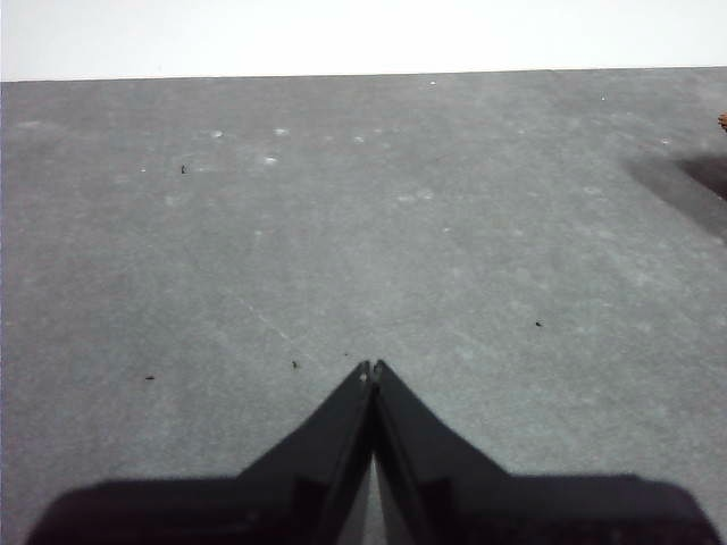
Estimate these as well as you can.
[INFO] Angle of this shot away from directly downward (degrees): 53
